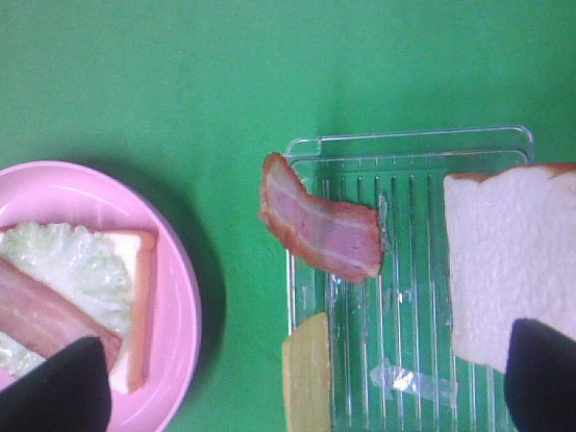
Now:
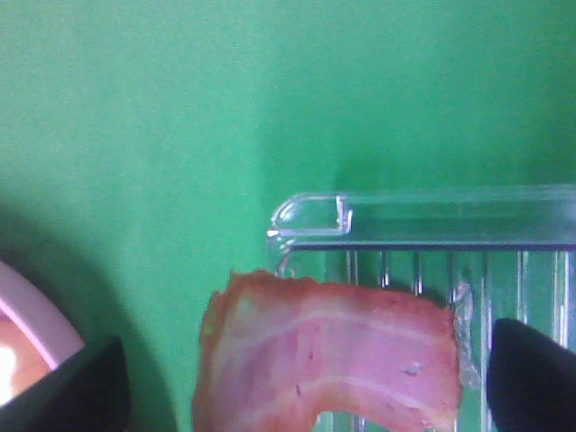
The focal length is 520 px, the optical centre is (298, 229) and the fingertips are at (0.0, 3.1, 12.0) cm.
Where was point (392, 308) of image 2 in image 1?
[345, 211]
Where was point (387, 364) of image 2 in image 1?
[343, 243]
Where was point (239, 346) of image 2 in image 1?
[274, 183]
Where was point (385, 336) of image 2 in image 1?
[342, 227]
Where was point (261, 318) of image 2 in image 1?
[284, 179]
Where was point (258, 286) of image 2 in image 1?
[282, 161]
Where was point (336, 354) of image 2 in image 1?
[317, 235]
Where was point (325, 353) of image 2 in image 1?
[311, 232]
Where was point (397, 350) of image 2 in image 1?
[348, 235]
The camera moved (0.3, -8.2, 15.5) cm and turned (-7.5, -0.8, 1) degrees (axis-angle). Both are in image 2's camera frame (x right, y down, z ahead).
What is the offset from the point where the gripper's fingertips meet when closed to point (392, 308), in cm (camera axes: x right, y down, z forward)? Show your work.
Match in image 1: (345, 211)
Lens distortion: small
Without the rotation = (345, 211) rotated by (7.5, 0.8, -1) degrees = (352, 141)
Shift in y = 141 - 308 = -167 px
Pixels from centre = 141 - 229 = -88 px
Depth = (focal length * move down - pixels from centre * move ahead) / shift = (520 * (-8.2) - (-88) * 15.5) / (-167) = (-4264 - (-1364)) / (-167) = -2900 / (-167) = 17.4 cm
Right of the camera = (x - centre x) * depth / focal length = (392 - 298) * 17.4 / 520 = 3.1 cm
Down from the camera = (y - centre y) * depth / focal length = (308 - 229) * 17.4 / 520 = 2.6 cm
Offset = (right, down, depth) - fingertips = (3.1, 2.6, 17.4) - (0.0, 3.1, 12.0) = (3.1, -0.5, 5.4) cm
Would closing now pinch that exact spot? no
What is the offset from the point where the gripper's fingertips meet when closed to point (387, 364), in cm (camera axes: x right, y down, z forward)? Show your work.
Match in image 1: (343, 243)
Lens distortion: small
Without the rotation = (343, 243) rotated by (7.5, 0.8, -1) degrees = (350, 174)
Shift in y = 174 - 364 = -190 px
Pixels from centre = 174 - 229 = -55 px
Depth = (focal length * move down - pixels from centre * move ahead) / shift = (520 * (-8.2) - (-55) * 15.5) / (-190) = (-4264 - (-852.5)) / (-190) = -3411.5 / (-190) = 18.0 cm
Right of the camera = (x - centre x) * depth / focal length = (387 - 298) * 18.0 / 520 = 3.1 cm
Down from the camera = (y - centre y) * depth / focal length = (364 - 229) * 18.0 / 520 = 4.7 cm
Offset = (right, down, depth) - fingertips = (3.1, 4.7, 18.0) - (0.0, 3.1, 12.0) = (3.1, 1.6, 6.0) cm
Would closing now pinch that exact spot? no
